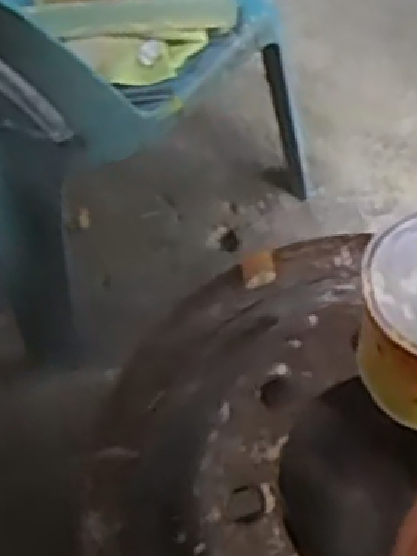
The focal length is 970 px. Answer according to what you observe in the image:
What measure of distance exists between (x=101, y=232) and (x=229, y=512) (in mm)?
530

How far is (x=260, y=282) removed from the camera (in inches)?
43.19

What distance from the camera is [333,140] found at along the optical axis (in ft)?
4.687

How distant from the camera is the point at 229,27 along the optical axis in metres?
1.013

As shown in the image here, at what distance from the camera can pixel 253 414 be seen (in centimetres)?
97.2

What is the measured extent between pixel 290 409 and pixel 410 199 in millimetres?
505

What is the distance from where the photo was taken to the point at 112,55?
101.7 centimetres

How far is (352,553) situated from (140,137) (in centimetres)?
51.9

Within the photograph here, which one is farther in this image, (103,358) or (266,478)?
(103,358)

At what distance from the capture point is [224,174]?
139.4 centimetres

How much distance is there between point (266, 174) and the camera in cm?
137.5

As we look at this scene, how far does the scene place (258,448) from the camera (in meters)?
0.941

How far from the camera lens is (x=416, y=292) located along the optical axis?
0.826m

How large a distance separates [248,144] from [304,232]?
0.565ft

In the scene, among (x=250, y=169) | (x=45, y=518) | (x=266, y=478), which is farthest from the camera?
(x=250, y=169)

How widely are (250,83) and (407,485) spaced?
0.582m

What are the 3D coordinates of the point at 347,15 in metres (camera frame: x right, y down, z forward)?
(0.225, -0.422, 1.522)

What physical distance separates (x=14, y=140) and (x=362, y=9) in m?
0.756

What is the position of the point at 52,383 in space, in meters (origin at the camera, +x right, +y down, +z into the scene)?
(-0.192, 0.127, 1.257)

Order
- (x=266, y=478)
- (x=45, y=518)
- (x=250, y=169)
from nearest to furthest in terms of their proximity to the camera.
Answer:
(x=266, y=478)
(x=45, y=518)
(x=250, y=169)

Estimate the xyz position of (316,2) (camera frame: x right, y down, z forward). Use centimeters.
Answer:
(17.5, -44.4, 152.3)

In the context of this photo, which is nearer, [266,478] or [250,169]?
[266,478]
